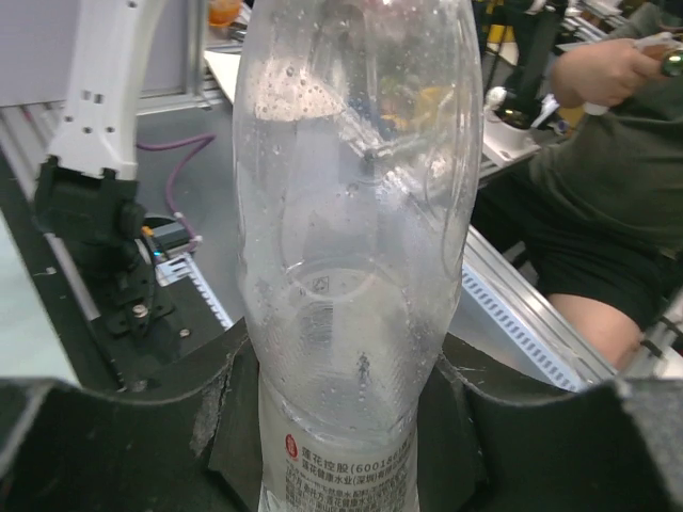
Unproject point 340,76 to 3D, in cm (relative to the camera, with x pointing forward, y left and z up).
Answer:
(8.0, 0.1, 3.5)

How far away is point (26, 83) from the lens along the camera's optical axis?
58.2 cm

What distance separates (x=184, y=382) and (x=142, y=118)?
0.697m

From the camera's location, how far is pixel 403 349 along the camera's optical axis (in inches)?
3.45

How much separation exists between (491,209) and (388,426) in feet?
3.275

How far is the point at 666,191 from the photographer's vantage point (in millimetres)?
741

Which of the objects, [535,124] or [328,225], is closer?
[328,225]

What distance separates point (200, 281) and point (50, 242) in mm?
179

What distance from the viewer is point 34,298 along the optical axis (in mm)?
448

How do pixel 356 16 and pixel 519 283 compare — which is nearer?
pixel 356 16

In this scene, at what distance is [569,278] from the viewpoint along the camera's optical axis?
848 millimetres

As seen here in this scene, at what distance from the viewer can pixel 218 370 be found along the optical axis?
0.280 ft

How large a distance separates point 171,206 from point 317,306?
1.785 ft

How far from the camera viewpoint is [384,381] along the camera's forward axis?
8.7 centimetres

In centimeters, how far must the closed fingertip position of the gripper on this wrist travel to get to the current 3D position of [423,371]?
6.2

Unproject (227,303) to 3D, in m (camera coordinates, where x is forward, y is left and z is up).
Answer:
(0.508, 0.143, -0.054)

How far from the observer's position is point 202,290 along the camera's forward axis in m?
0.504

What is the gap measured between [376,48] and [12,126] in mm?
690

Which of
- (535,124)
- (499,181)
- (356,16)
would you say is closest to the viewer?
(356,16)

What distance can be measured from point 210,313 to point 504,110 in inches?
28.00

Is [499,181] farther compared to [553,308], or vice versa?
[499,181]

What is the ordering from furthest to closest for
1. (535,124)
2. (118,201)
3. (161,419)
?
(535,124), (118,201), (161,419)

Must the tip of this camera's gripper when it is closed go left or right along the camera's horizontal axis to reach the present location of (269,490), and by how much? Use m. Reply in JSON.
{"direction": "left", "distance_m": 0.018}

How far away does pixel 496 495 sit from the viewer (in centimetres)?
6.4

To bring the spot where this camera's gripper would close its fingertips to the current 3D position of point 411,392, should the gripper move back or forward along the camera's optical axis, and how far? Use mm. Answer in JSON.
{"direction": "back", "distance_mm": 60}

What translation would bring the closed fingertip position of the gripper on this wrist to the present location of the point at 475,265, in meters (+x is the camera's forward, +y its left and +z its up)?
(0.542, -0.218, 0.008)

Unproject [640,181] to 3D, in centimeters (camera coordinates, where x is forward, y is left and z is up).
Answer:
(76.1, -54.5, 14.3)
